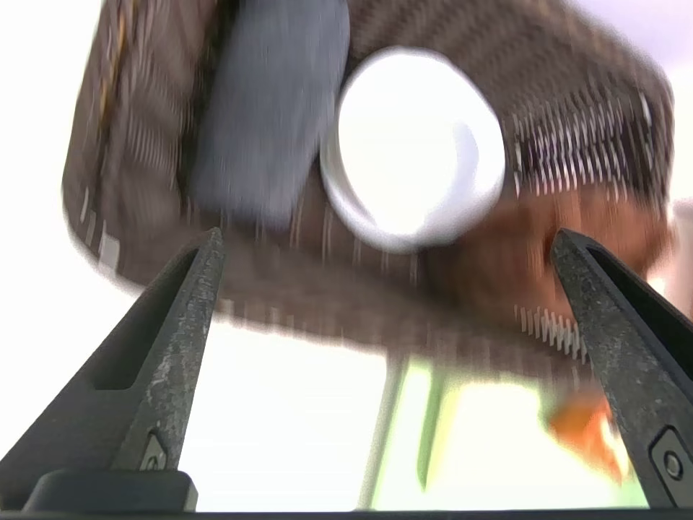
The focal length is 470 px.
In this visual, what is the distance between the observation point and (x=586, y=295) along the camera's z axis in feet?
0.35

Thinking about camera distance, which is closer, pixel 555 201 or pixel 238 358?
pixel 555 201

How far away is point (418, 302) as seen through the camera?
0.885ft

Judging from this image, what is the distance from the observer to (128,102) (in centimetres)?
16.3

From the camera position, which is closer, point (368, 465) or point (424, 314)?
point (424, 314)

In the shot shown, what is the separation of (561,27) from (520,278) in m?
0.14

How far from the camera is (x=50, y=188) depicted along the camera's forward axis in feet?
0.80

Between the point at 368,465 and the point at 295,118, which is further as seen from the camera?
the point at 368,465

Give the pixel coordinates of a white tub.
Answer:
[413,147]

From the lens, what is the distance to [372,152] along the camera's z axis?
0.26 metres

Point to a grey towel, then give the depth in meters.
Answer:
(272, 108), 0.216 meters

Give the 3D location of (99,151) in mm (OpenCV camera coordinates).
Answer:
(-85, -37, 159)

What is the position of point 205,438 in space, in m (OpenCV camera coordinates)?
(-0.081, 0.102, 0.267)

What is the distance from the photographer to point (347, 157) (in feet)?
0.82

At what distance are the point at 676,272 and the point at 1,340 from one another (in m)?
0.54

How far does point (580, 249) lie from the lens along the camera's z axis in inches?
4.34

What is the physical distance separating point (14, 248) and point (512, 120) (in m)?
0.32

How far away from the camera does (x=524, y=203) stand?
0.21m

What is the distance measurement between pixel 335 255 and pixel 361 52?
126mm
